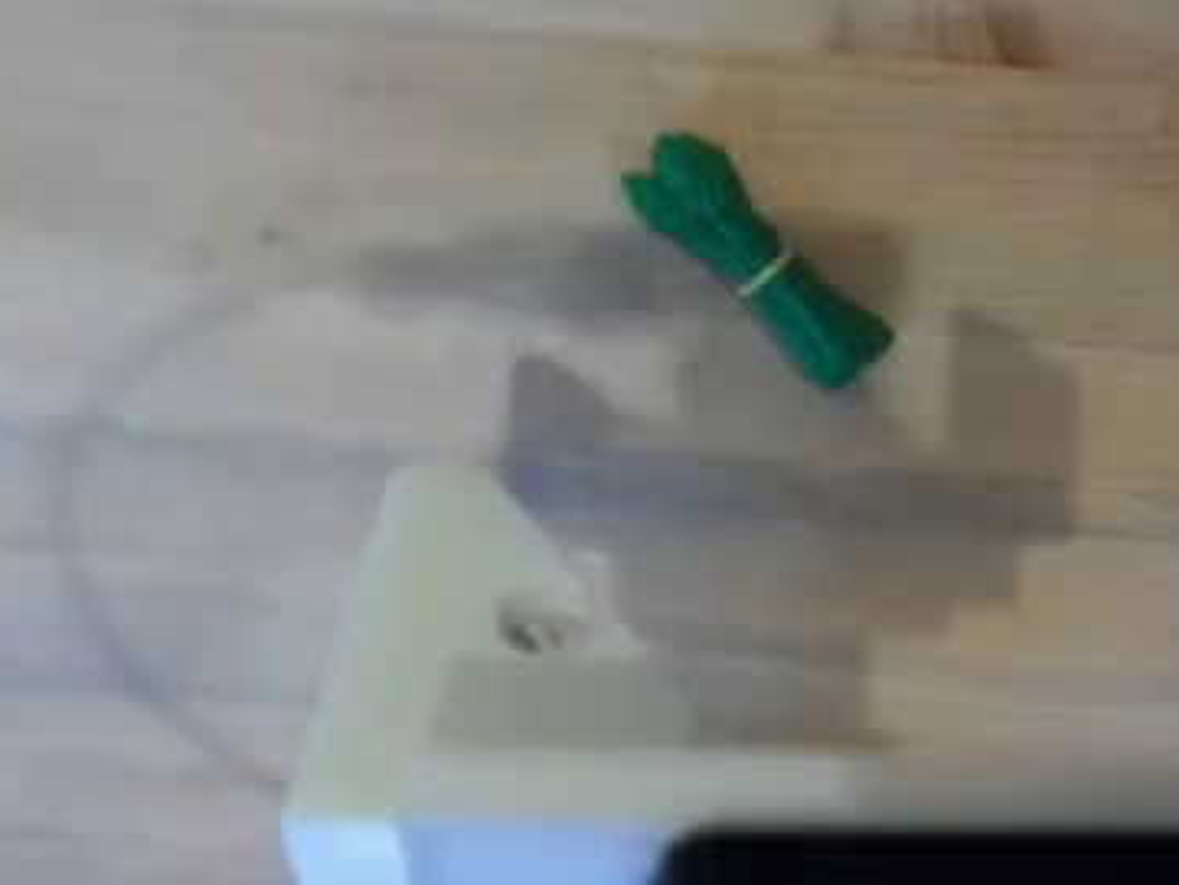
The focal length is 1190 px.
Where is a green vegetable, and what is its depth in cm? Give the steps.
Position in the image: (759, 256)
Opposite edges: (652, 155), (871, 365)
Span in the image = sqrt((871 - 652)^2 + (365 - 155)^2) = 303 px
Real span ≈ 9.5 cm
Distance from the camera = focal length * real span / span in the image = 1190 * 9.5 / 303 = 37.3 cm
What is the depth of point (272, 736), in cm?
38.2
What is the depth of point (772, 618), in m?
0.393
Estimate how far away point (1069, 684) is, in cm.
40.1
